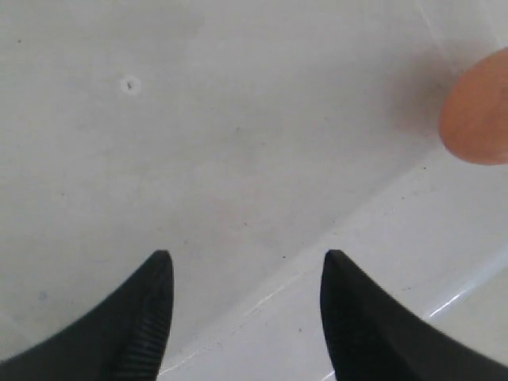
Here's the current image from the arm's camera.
Quick one: gripper-relative move to the brown egg at (473, 128), all three components?
Answer: 84 millimetres right, 36 millimetres up and 43 millimetres forward in the gripper frame.
